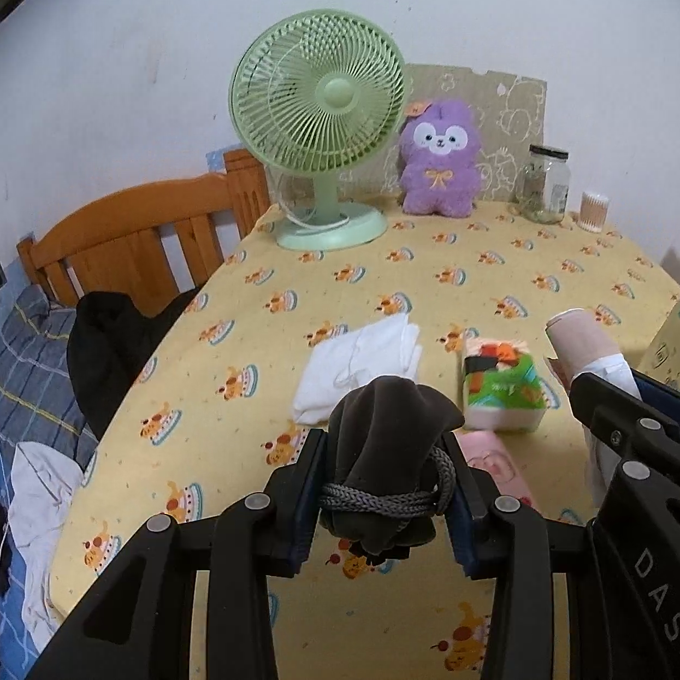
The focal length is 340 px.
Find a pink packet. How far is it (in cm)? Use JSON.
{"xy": [485, 451], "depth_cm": 19.1}
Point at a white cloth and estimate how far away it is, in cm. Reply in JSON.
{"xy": [348, 360], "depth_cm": 20.8}
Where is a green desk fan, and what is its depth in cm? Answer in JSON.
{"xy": [318, 89], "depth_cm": 26.5}
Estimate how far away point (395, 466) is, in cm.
8.5
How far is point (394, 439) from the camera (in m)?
0.087
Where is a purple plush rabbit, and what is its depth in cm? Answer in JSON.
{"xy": [439, 143], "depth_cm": 46.5}
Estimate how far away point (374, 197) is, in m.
0.590
